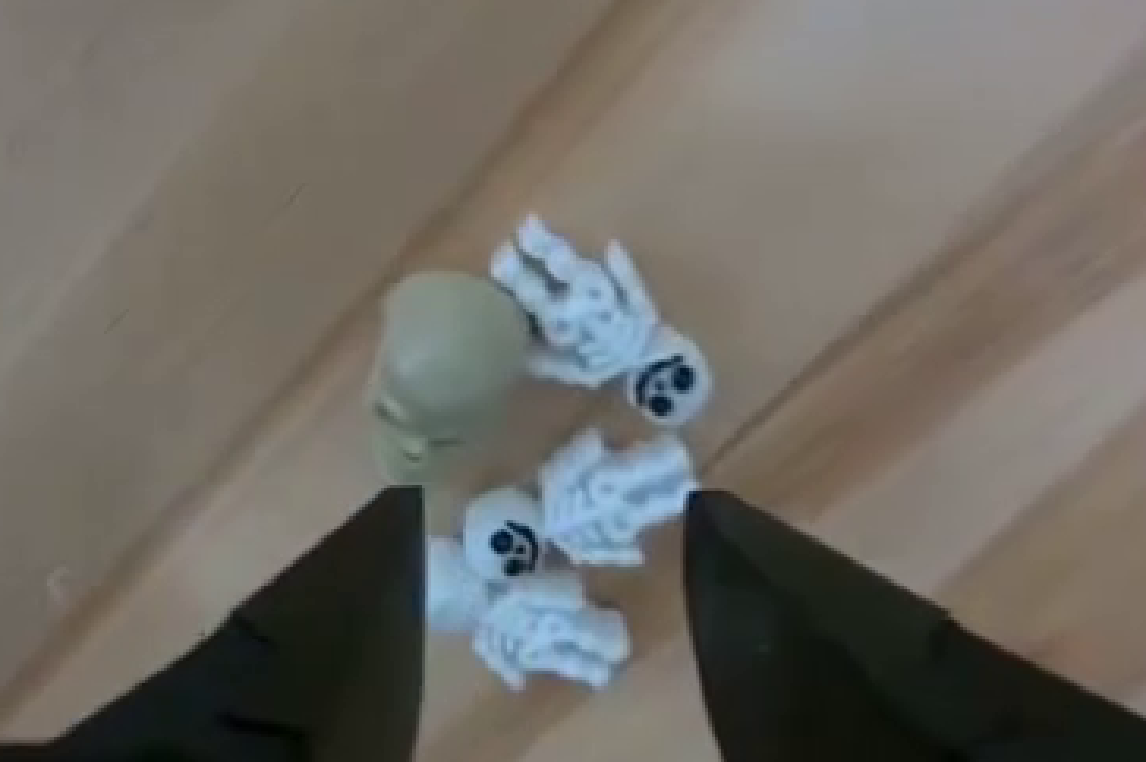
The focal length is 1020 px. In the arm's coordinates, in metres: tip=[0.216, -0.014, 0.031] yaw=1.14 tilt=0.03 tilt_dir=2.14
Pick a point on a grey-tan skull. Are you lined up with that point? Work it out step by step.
Grey-tan skull: pixel (442, 379)
Where the gripper would land: (532, 401)
Offset right in the picture: about -0.013 m
Offset up in the picture: about 0.011 m
Picture right, in the arm's axes = (cos(yaw), sin(yaw)) = (cos(1.14), sin(1.14)) = (0.418, 0.909)
Picture up, in the arm's axes = (-sin(yaw), cos(yaw)) = (-0.909, 0.418)
Move = offset right * picture right + offset up * picture up = -0.013 * (0.418, 0.909) + 0.011 * (-0.909, 0.418) = (-0.015, -0.007) m
New position = tip + move = (0.216, -0.014) + (-0.015, -0.007) = (0.201, -0.021) m
Length of the move = sqrt((-0.015)^2 + (-0.007)^2) = 0.017 m
Lined up (within 0.02 m)? 0.017 < 0.02, so yes
